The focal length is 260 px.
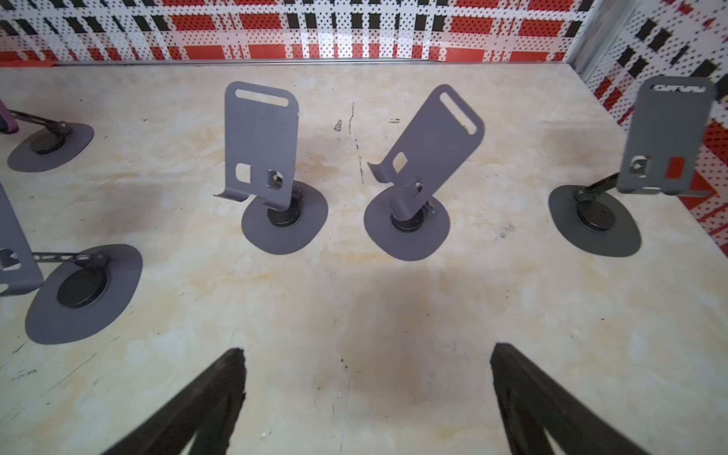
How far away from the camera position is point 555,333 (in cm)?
20.5

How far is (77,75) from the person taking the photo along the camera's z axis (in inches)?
15.83

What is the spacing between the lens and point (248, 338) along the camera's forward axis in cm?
20.2

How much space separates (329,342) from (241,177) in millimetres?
143

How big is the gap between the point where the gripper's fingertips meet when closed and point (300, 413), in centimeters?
12.0

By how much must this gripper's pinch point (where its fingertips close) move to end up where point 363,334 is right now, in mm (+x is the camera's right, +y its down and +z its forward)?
(-3, 34, 110)

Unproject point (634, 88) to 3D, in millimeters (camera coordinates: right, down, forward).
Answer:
(399, -186, 381)

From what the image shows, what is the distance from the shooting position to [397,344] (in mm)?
201

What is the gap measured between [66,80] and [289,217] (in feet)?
1.504

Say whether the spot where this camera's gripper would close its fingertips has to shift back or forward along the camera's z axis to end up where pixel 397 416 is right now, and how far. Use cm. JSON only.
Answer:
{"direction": "forward", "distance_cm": 8.2}

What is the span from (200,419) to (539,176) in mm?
345

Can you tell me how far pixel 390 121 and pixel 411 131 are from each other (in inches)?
6.12

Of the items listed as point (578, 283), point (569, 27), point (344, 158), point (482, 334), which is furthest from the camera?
point (569, 27)

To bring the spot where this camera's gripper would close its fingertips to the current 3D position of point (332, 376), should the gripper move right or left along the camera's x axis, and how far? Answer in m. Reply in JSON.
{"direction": "left", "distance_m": 0.026}

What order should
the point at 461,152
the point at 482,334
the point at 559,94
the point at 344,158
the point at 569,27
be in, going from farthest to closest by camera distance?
the point at 569,27
the point at 559,94
the point at 344,158
the point at 482,334
the point at 461,152

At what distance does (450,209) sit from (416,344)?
13.1cm

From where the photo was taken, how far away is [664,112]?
19.5 centimetres

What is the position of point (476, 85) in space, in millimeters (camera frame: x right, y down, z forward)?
(165, -195, 390)

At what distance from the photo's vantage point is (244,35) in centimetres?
45.2

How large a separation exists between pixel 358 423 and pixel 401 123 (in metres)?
0.307

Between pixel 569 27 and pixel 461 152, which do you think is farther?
pixel 569 27

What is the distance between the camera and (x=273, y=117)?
187 mm

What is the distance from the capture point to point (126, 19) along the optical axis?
1.408ft

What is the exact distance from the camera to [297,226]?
25.6 centimetres

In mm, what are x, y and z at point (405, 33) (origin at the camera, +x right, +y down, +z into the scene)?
(65, -311, 451)

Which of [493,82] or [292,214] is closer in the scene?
[292,214]

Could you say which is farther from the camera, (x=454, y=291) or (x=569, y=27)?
(x=569, y=27)
